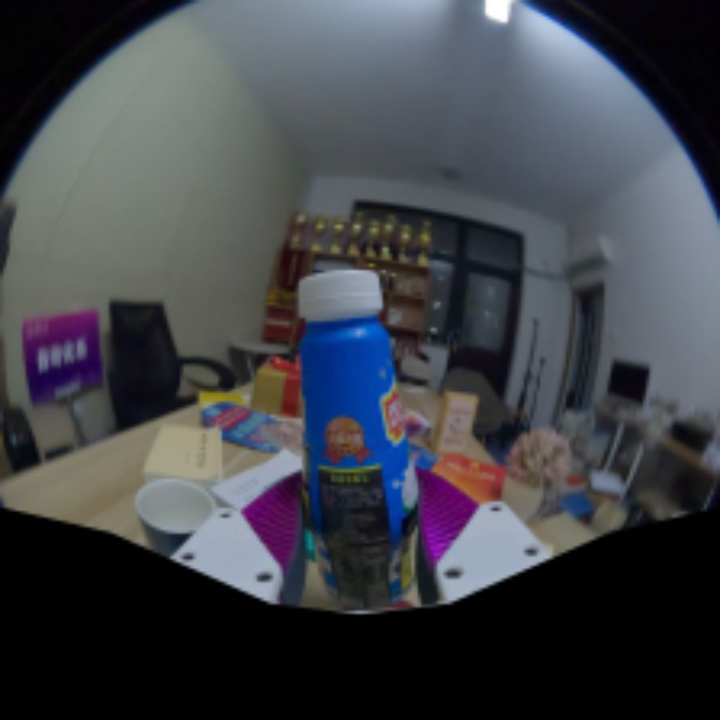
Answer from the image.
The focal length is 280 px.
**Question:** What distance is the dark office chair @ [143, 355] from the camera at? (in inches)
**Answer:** About 45.8 inches from the camera.

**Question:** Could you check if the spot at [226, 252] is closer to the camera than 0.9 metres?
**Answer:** No

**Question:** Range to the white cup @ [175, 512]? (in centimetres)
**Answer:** 18.9 centimetres or so.

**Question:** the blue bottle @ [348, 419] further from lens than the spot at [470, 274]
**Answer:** No

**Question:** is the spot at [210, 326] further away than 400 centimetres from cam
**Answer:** No

